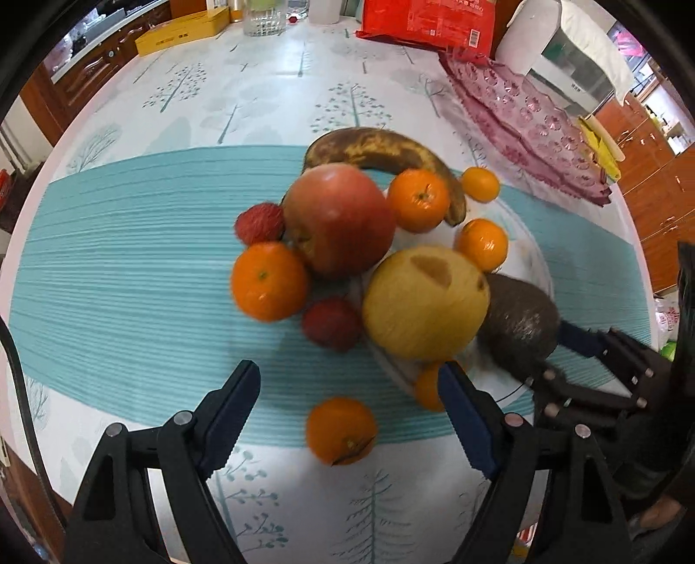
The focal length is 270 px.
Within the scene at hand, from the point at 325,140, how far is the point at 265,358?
0.161 m

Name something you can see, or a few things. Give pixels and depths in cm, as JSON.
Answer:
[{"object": "red apple", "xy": [339, 219], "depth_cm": 12.6}, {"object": "brown banana", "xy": [378, 147], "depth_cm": 18.2}, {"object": "loose tangerine", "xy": [341, 429], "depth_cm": 12.2}, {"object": "yellow pear", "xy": [426, 301], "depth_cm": 12.1}]

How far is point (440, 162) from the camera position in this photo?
0.611 feet

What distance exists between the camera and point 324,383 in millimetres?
157

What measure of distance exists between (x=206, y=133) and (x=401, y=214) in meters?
0.198

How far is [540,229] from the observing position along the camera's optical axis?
0.228 metres

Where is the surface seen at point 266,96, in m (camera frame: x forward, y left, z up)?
(0.218, 0.084, 0.210)

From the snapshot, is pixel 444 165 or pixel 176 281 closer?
pixel 176 281

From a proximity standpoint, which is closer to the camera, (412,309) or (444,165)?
(412,309)

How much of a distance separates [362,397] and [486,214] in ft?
0.633

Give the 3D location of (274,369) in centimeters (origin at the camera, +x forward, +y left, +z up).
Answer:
(15.5, 4.4, -4.6)

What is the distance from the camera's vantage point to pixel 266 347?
157 mm

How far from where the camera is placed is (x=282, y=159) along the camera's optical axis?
0.644 ft

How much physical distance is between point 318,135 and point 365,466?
0.866 feet

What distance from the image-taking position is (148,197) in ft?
0.556

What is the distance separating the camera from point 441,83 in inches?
11.04

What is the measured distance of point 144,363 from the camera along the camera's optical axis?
13.9 centimetres

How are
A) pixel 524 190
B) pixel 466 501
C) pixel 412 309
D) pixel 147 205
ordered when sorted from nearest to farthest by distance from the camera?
1. pixel 412 309
2. pixel 466 501
3. pixel 147 205
4. pixel 524 190
